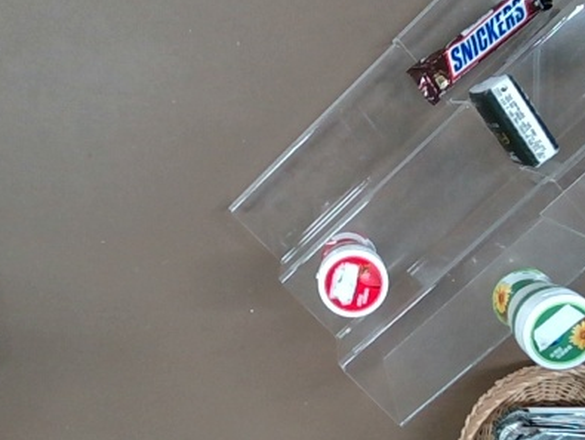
The actual distance between pixel (459,325) and pixel (113,119) is close to 389 mm.
Pixel (557,377) is at a depth of 598 mm.
Along the optical axis, pixel (288,37) is offset behind pixel (523,17) by 101 mm.
